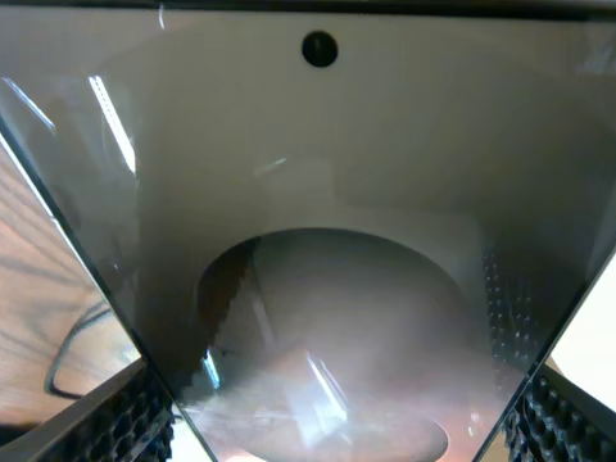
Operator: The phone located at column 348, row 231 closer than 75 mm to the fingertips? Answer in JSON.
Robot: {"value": true}
